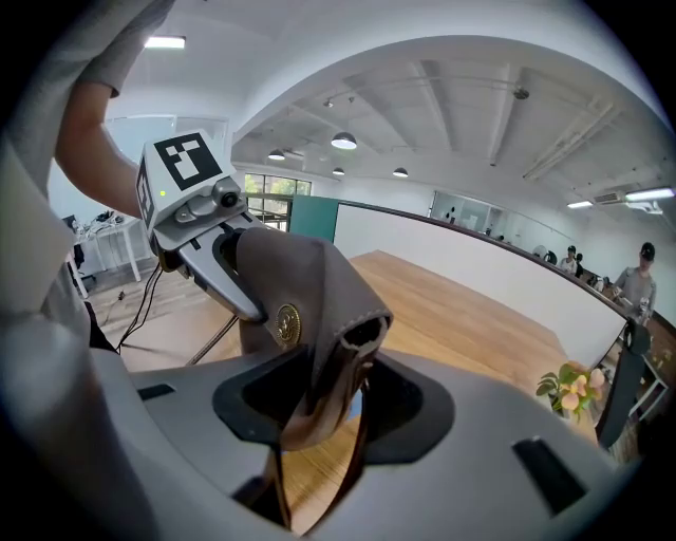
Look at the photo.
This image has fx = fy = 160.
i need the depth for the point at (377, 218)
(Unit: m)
0.86 m.
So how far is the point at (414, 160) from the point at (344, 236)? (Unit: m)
6.33 m.
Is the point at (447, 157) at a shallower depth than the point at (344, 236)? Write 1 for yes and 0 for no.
0
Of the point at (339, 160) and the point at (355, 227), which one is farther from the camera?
The point at (339, 160).
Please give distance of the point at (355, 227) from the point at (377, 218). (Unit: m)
0.16 m.
